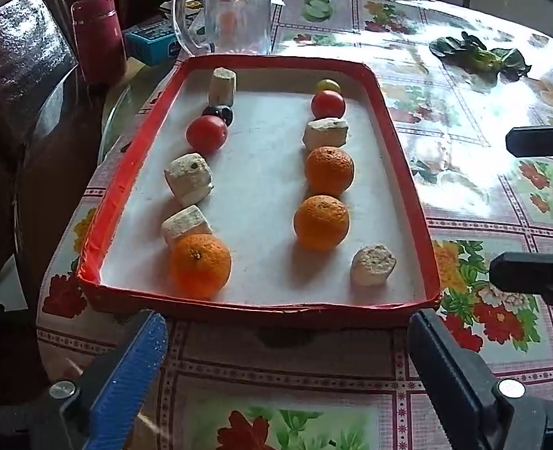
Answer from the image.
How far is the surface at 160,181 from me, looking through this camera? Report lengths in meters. 0.275 m
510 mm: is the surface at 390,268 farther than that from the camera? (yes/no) no
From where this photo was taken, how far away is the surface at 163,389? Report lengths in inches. 6.9 in
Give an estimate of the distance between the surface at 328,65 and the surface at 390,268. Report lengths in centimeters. 26.4 cm
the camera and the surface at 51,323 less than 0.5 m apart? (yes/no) yes
